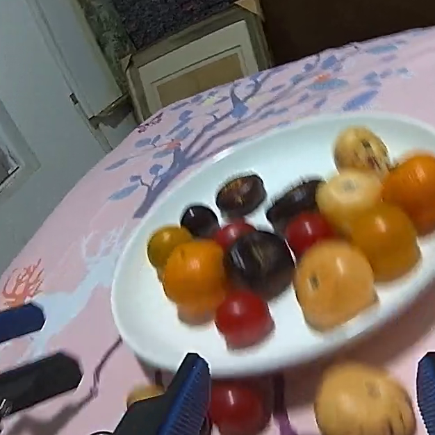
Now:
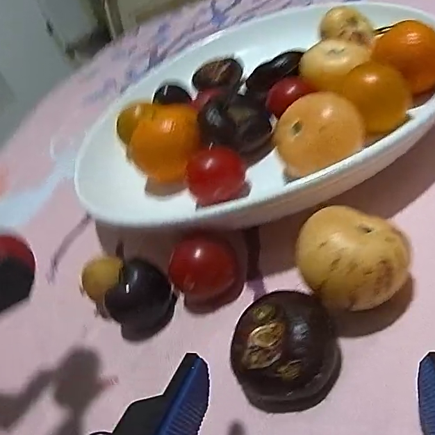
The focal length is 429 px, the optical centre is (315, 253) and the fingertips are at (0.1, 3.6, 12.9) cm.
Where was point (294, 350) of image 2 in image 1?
out of view
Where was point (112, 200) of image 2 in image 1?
[149, 337]
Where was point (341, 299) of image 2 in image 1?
out of view
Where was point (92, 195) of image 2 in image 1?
[129, 328]
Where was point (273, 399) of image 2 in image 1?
out of view
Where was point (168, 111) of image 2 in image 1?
[195, 246]
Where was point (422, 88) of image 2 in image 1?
[429, 223]
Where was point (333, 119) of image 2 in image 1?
[347, 275]
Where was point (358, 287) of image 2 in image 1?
out of view
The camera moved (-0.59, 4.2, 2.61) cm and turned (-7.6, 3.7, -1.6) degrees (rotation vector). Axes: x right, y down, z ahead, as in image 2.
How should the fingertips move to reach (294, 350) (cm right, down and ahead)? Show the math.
Match in image 1: out of view, so can't triangulate
Depth ≈ 13.7 cm
Right of the camera = (x - centre x) × depth / focal length = (294 - 315) × 13.7 / 429 = -0.7 cm
Down from the camera = (y - centre y) × depth / focal length = (350 - 253) × 13.7 / 429 = 3.1 cm
Offset = (right, down, depth) - fingertips = (-0.7, 3.1, 13.7) - (0.1, 3.6, 12.9) = (-0.8, -0.5, 0.8) cm
Is that point where the fingertips would close? maybe
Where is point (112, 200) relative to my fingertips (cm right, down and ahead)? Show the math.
Match in image 1: (149, 337)
Lens distortion: too large to triangulate
Depth ≈ 23.2 cm
Right of the camera ≈ -12.0 cm
Down from the camera ≈ -3.1 cm
Offset = (right, down, depth) - fingertips = (-12.0, -3.1, 23.2) - (0.1, 3.6, 12.9) = (-12.1, -6.7, 10.3) cm
Is that point where the fingertips would close? no
